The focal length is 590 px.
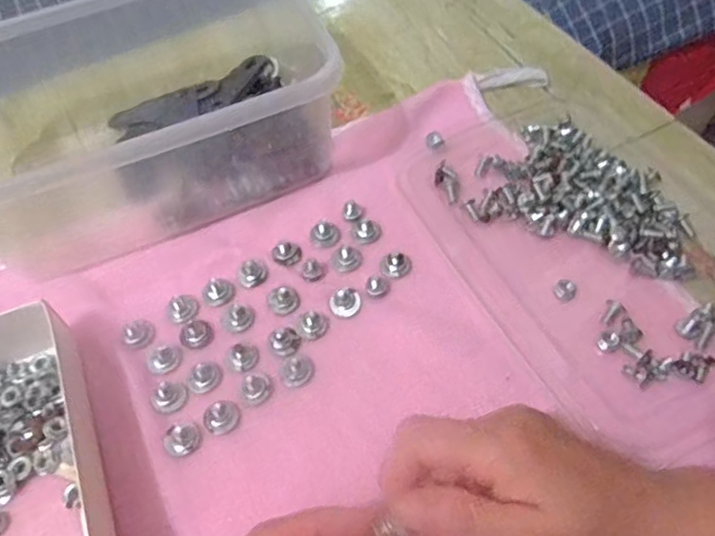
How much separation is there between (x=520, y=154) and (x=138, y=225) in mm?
260

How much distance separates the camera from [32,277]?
1.209 ft

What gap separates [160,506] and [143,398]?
59mm

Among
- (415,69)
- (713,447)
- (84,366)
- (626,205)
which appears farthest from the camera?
(415,69)

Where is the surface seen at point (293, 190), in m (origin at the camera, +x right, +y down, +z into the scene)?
(-0.043, -0.052, 0.398)

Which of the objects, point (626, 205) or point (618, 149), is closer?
point (626, 205)

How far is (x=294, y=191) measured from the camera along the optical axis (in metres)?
0.397

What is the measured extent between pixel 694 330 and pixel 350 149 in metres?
0.238

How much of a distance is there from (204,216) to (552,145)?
237 mm

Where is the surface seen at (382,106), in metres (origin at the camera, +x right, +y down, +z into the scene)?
(0.019, -0.122, 0.448)

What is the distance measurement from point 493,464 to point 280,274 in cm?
18.1

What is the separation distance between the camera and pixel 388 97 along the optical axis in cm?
45.5

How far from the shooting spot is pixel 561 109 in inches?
16.93

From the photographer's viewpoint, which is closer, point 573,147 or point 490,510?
point 490,510

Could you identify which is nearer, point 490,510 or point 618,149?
point 490,510

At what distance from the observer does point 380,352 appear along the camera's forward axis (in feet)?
1.080

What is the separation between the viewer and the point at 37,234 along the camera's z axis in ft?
1.267

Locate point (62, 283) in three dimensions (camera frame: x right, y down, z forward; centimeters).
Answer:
(-18.2, 0.9, 36.5)

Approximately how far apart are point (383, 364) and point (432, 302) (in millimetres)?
47

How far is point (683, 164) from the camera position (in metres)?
0.396

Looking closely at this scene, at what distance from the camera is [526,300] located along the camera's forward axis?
1.111 ft

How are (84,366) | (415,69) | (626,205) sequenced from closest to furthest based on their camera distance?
1. (84,366)
2. (626,205)
3. (415,69)

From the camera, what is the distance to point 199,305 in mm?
351
